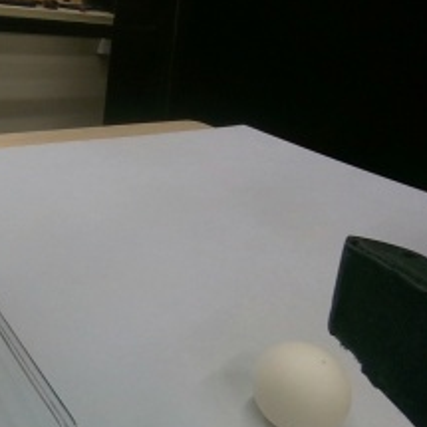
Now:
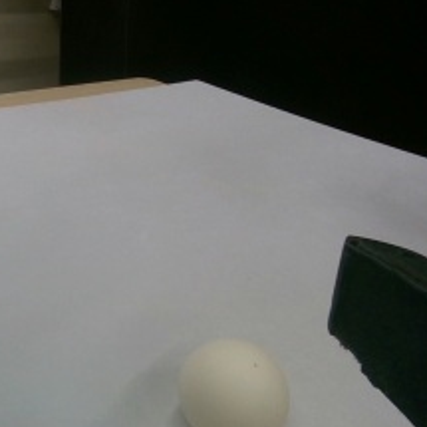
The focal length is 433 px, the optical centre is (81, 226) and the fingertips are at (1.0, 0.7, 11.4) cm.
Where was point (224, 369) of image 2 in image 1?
[297, 365]
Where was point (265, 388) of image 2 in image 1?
[332, 380]
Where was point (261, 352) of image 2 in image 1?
[325, 352]
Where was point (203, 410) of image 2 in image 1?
[278, 397]
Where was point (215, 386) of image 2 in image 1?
[289, 377]
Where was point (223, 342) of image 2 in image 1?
[290, 344]
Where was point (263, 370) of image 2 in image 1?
[329, 366]
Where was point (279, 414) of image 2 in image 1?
[343, 403]
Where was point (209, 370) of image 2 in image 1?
[283, 365]
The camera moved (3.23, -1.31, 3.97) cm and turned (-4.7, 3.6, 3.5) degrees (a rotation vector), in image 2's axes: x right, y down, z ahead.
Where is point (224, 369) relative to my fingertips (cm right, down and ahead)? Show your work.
Same point in image 1: (297, 365)
Lens distortion: small
With the camera's turn undone = (297, 365) rotated by (4.7, -3.6, -3.5) degrees = (266, 312)
Shift in y = 312 − 369 = -57 px
Pixels from centre = 312 − 226 = 86 px
Depth = (focal length × move down − pixels from centre × move ahead) ÷ shift = (433 × (-1.31) − 86 × 3.97) ÷ (-57) = (-567.23 − 341.42) ÷ (-57) = -908.65 ÷ (-57) = 15.9 cm
Right of the camera = (x − centre x) × depth ÷ focal length = (224 − 81) × 15.9 ÷ 433 = 5.3 cm
Down from the camera = (y − centre y) × depth ÷ focal length = (369 − 226) × 15.9 ÷ 433 = 5.3 cm
From the fingertips = (right, down, depth) − fingertips = (5.3, 5.3, 15.9) − (1.0, 0.7, 11.4) = (4.3, 4.6, 4.5) cm
Is that point where the fingertips would close? no
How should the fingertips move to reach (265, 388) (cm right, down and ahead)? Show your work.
Same point in image 1: (332, 380)
Lens distortion: small
With the camera's turn undone = (332, 380) rotated by (4.7, -3.6, -3.5) degrees = (299, 323)
Shift in y = 323 − 388 = -65 px
Pixels from centre = 323 − 226 = 97 px
Depth = (focal length × move down − pixels from centre × move ahead) ÷ shift = (433 × (-1.31) − 97 × 3.97) ÷ (-65) = (-567.23 − 385.09) ÷ (-65) = -952.32 ÷ (-65) = 14.7 cm
Right of the camera = (x − centre x) × depth ÷ focal length = (265 − 81) × 14.7 ÷ 433 = 6.2 cm
Down from the camera = (y − centre y) × depth ÷ focal length = (388 − 226) × 14.7 ÷ 433 = 5.5 cm
From the fingertips = (right, down, depth) − fingertips = (6.2, 5.5, 14.7) − (1.0, 0.7, 11.4) = (5.2, 4.8, 3.3) cm
Is that point where the fingertips would close? no
